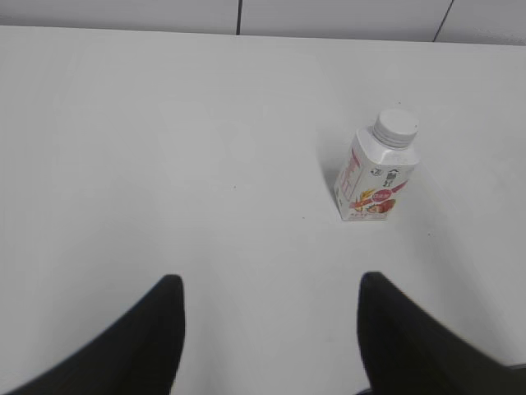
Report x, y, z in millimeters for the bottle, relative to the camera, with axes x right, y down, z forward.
(115, -6, 412)
